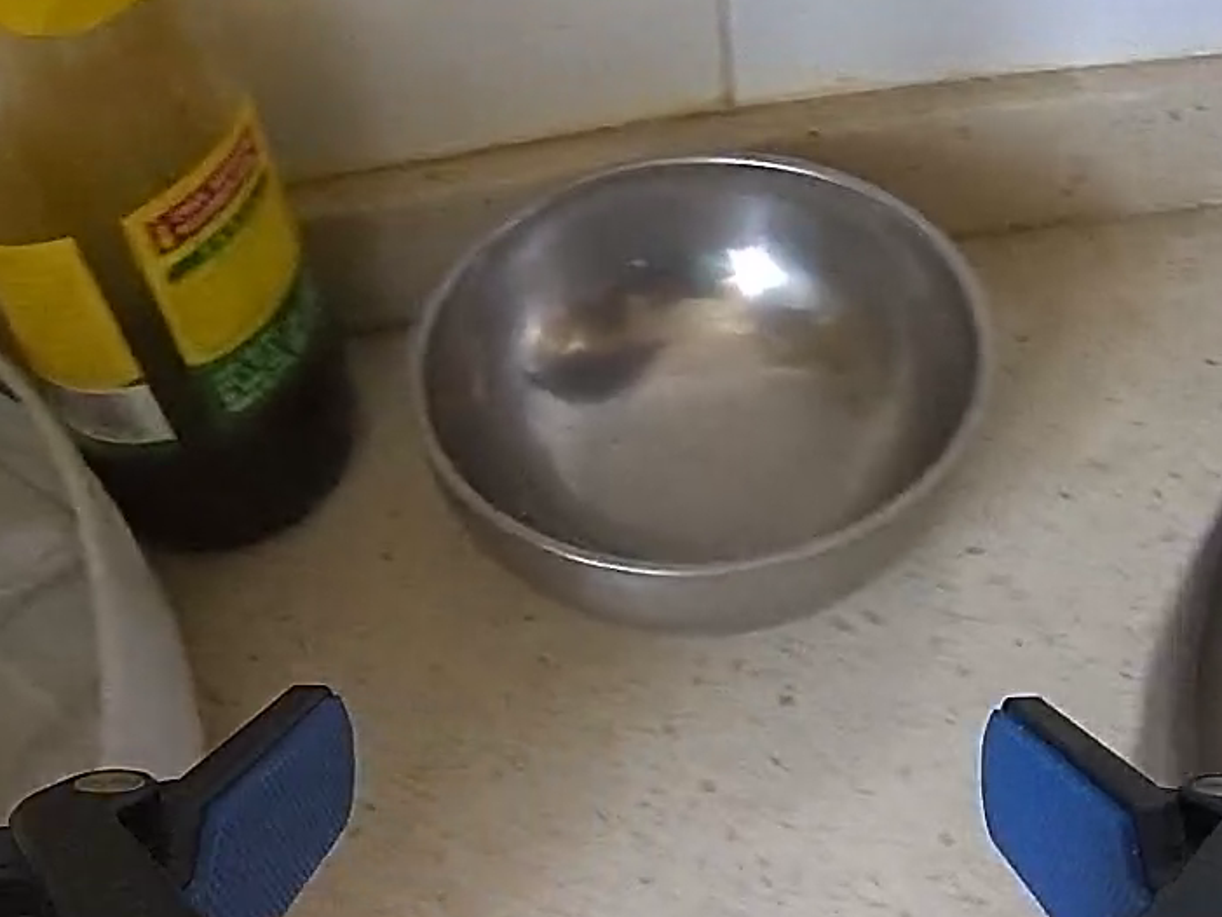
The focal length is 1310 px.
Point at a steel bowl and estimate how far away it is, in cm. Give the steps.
Position in the image: (703, 391)
Opposite edges: (414, 393), (985, 393)
Size in pixels = 985 − 414 = 571 px
Actual size ≈ 10.9 cm
Distance = focal length × actual size ÷ size in pixels = 1310 × 10.9 ÷ 571 = 25.0 cm
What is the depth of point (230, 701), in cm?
26.3
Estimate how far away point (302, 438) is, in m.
0.282
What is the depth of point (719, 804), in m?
0.241
